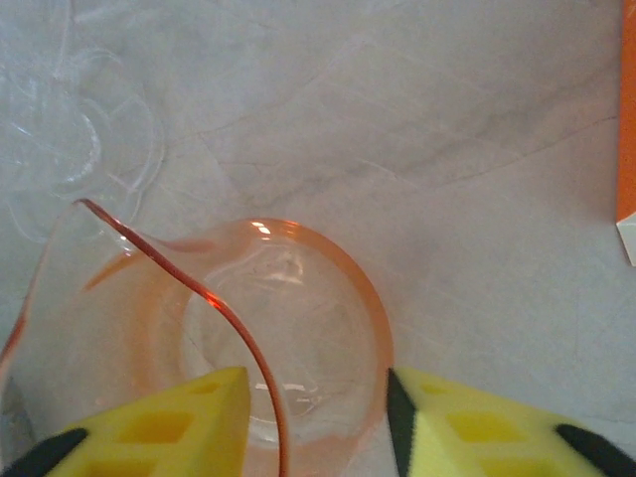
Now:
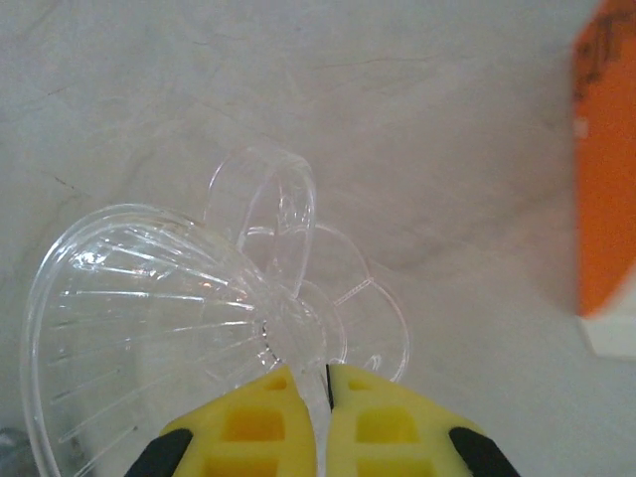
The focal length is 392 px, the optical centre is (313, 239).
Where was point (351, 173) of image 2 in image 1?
[351, 63]
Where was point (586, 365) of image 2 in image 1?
[623, 279]
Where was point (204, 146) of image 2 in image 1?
[183, 38]
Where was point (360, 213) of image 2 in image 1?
[360, 108]
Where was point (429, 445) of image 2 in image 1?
on the gripper
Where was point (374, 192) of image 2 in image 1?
[377, 83]
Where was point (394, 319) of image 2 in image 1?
[395, 230]
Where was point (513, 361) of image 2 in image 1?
[534, 276]
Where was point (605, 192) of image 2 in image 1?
out of view
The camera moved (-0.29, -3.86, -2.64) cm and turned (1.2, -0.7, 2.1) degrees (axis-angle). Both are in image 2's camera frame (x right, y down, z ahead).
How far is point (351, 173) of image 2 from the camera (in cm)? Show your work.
Same point in image 1: (351, 63)
Lens distortion: small
Without the rotation = (351, 63) rotated by (-1.2, 0.7, -2.1) degrees = (349, 71)
Disparity in y = 71 - 173 = -102 px
Pixels from centre = 71 - 239 = -168 px
Depth = (focal length * move down - pixels from centre * move ahead) / disparity = (392 * (-3.86) - (-168) * (-2.64)) / (-102) = (-1513.12 - 443.52) / (-102) = -1956.64 / (-102) = 19.2 cm
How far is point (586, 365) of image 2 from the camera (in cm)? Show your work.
Same point in image 1: (623, 279)
Lens distortion: small
Without the rotation = (623, 279) rotated by (-1.2, 0.7, -2.1) degrees = (633, 276)
Disparity in y = 276 - 365 = -89 px
Pixels from centre = 276 - 239 = 37 px
Depth = (focal length * move down - pixels from centre * move ahead) / disparity = (392 * (-3.86) - 37 * (-2.64)) / (-89) = (-1513.12 - (-97.68)) / (-89) = -1415.44 / (-89) = 15.9 cm
